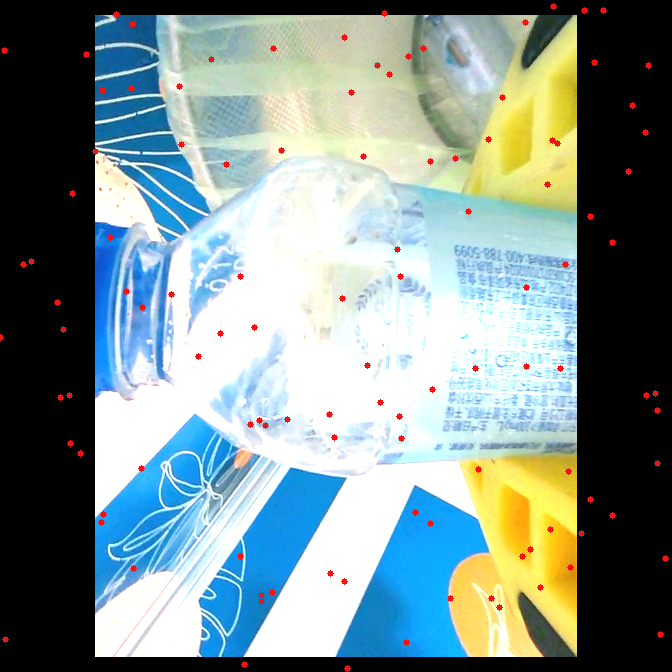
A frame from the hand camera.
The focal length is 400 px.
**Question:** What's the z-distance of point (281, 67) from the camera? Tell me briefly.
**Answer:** Close to 0.228 m.

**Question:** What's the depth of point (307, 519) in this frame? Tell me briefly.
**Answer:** 0.648 m.

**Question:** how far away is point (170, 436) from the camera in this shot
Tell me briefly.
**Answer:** 0.433 m or so.

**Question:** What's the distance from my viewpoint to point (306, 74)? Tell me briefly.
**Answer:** The depth is 0.249 m.

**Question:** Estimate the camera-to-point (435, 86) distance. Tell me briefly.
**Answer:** Roughly 0.372 m from the viewpoint.

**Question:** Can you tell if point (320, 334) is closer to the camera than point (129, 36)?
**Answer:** yes

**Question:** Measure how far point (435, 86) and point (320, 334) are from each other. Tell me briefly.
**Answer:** Just about 0.403 m.

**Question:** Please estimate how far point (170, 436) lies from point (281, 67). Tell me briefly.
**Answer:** Roughly 0.369 m.

